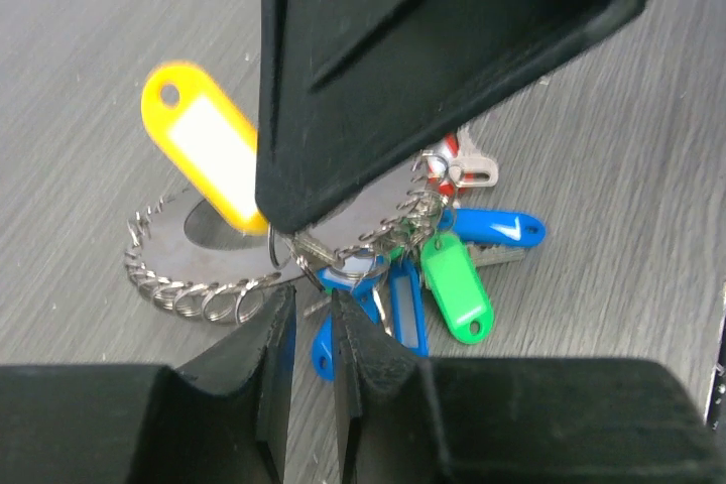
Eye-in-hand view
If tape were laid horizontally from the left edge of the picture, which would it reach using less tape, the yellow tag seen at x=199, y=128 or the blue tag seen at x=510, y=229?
The yellow tag
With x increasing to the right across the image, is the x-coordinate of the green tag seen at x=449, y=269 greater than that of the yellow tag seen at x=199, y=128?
Yes
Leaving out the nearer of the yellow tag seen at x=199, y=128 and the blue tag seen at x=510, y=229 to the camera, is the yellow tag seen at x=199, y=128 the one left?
No
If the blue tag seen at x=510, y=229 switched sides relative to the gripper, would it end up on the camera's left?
Yes
